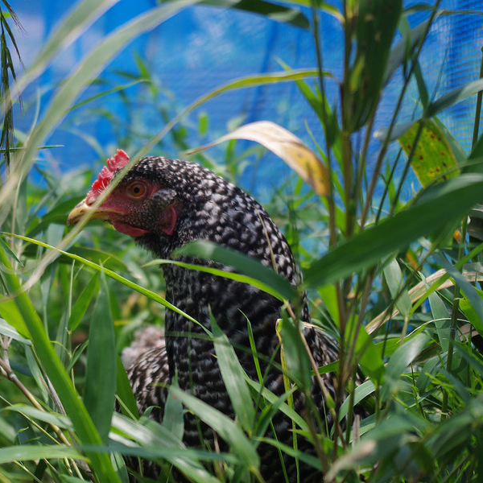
the dry yellow leaf at (282, 150) observed depth (inches)	12
the blurred green leaf at (101, 364) depth estimate (inches)	13
